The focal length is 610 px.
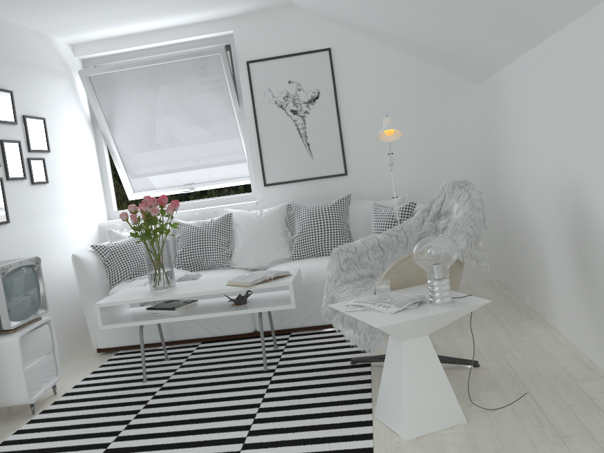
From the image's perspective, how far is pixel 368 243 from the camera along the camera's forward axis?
3542 mm

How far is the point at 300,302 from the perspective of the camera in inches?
167

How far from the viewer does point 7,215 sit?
4027 mm

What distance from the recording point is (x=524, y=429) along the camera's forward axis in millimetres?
2459

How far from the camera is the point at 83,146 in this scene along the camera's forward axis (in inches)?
208

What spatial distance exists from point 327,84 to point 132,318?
2.55 m

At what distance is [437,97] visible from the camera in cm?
505

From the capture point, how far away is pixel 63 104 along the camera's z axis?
502 centimetres

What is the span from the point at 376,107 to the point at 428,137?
0.50 metres

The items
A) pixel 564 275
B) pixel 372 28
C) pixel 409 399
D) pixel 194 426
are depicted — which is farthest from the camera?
pixel 372 28

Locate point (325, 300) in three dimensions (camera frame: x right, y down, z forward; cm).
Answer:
(13, 42, 345)

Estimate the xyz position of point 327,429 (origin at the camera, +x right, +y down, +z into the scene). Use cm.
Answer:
(11, 89, 269)

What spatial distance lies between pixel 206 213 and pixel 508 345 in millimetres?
2853

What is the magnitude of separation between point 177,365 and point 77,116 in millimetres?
2514

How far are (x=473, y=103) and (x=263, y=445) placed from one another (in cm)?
347

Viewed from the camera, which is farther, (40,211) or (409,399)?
(40,211)

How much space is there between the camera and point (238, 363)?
12.5 feet

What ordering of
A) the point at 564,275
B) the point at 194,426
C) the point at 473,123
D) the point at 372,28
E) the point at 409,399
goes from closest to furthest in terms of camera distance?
the point at 409,399, the point at 194,426, the point at 564,275, the point at 372,28, the point at 473,123

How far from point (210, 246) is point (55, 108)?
167cm

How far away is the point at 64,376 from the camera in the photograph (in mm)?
4058

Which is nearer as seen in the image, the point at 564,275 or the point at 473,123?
the point at 564,275

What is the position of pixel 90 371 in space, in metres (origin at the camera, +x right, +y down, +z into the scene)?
(-1.41, 0.97, 4.09)

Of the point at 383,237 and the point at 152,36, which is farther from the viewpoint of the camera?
the point at 152,36
